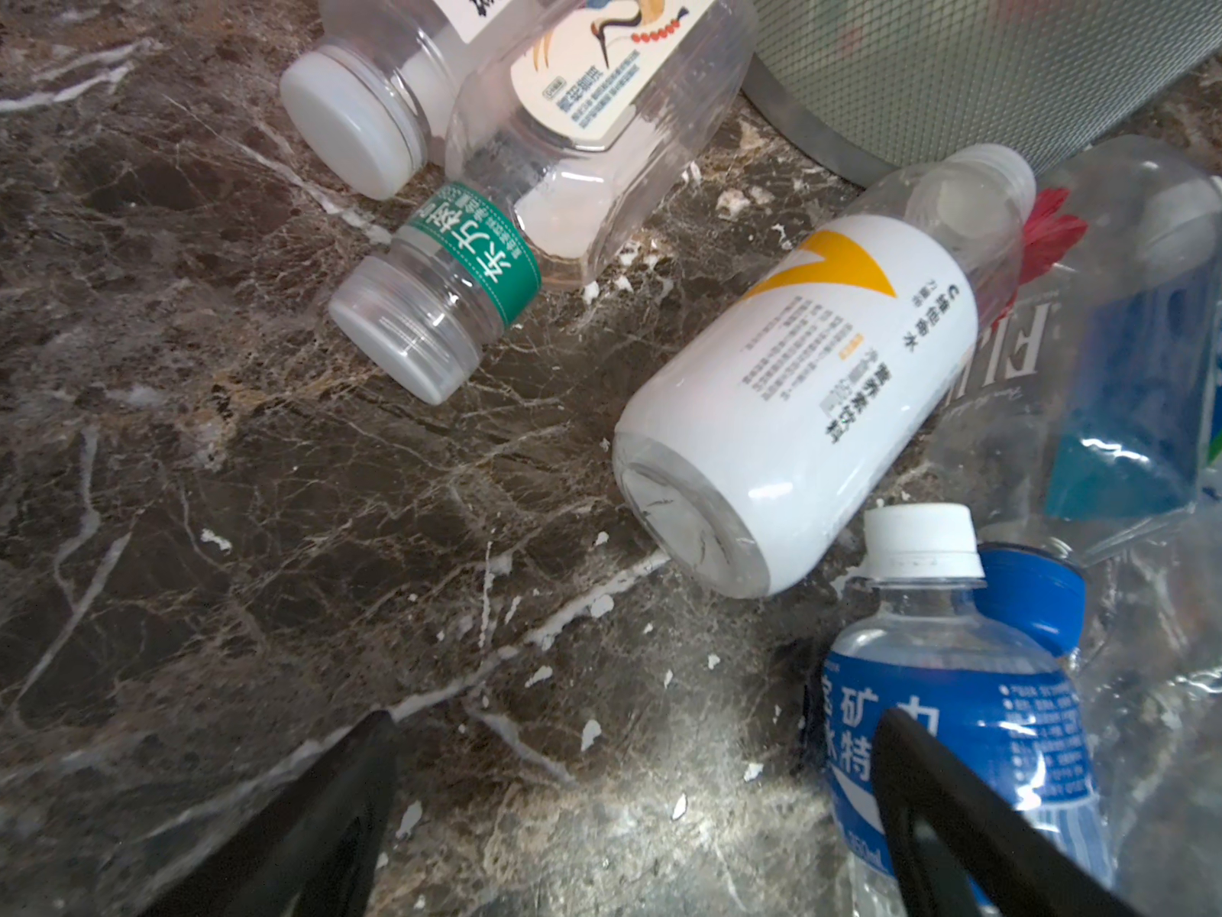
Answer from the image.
How wide do my fingers need to spread to hold the white-labelled bottle near (760, 437) in meters?
0.057 meters

Measure the straight-line distance from the blue cap near (1029, 597) to the white-labelled bottle near (760, 437). Give it in meters.
0.105 meters

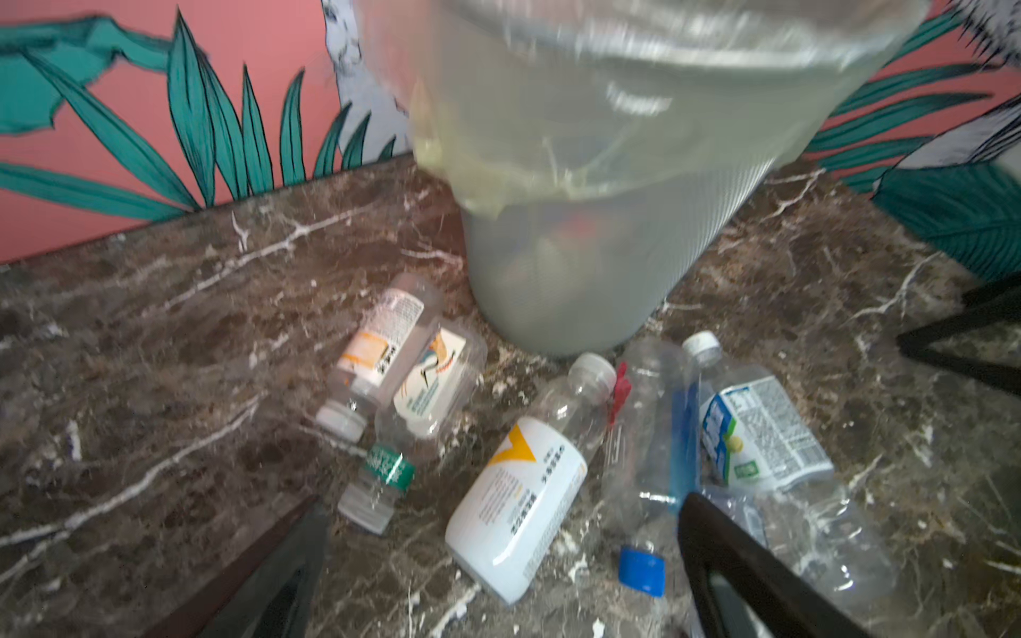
Measure the straight-line distance from the blue cap near (643, 568) to the white-labelled bottle near (516, 503). Give it in meters.
0.098 meters

